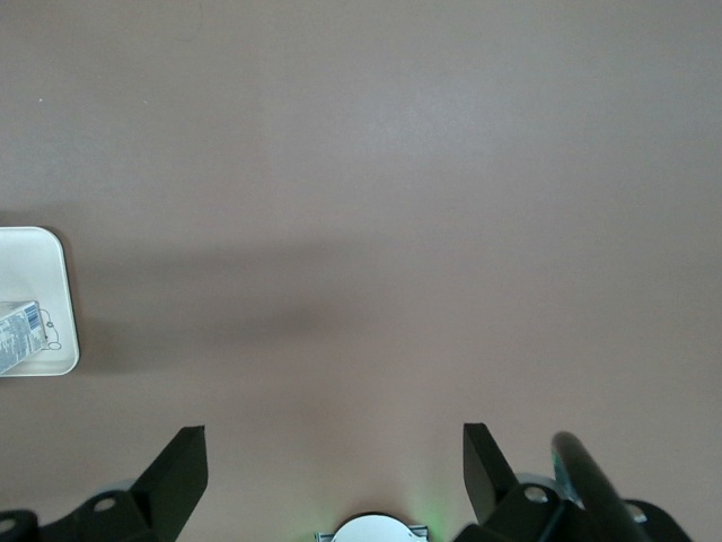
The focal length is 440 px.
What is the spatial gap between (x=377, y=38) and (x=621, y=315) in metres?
0.524

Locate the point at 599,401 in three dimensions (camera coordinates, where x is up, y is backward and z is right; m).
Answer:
(-0.201, -0.678, 0.370)

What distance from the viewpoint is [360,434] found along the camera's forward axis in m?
0.688

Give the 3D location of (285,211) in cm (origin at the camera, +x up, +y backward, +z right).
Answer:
(8.5, -60.5, -10.8)

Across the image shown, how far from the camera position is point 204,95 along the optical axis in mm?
569

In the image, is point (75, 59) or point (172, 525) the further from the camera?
point (75, 59)

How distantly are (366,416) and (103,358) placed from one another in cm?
40.8

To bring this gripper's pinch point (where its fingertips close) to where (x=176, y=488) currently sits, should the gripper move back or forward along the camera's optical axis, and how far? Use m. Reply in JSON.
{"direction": "back", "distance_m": 0.040}

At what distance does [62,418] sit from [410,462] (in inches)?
21.70

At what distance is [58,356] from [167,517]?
0.659m

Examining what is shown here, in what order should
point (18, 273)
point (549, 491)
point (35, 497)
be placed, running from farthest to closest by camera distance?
point (35, 497) → point (18, 273) → point (549, 491)

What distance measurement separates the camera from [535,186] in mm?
602

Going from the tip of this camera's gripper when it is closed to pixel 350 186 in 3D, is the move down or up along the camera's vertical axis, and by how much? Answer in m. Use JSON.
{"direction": "up", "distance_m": 0.177}

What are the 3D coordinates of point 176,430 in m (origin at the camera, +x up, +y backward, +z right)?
(-0.248, -0.682, -0.294)

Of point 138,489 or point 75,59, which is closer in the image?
point 138,489

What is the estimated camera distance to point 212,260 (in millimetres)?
619

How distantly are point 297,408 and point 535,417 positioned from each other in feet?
1.226

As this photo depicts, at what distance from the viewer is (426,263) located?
62.5 centimetres

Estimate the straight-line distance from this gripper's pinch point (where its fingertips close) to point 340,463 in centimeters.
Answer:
59.1

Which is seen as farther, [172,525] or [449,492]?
[449,492]

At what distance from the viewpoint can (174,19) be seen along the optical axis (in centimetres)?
54.8

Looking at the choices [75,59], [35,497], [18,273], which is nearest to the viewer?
[75,59]

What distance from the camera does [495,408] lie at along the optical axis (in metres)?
0.680

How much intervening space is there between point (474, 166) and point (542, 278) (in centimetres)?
19.1

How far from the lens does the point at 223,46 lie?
1.823 ft

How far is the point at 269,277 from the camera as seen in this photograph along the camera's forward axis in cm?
62.7

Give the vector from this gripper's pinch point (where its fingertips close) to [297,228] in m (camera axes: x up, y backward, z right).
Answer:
(0.121, -0.447, -0.082)
